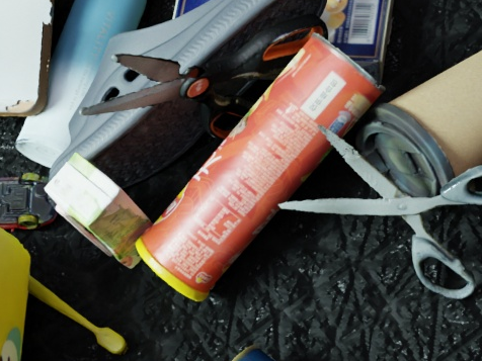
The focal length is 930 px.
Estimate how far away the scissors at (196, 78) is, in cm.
70.6
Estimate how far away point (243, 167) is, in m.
0.677
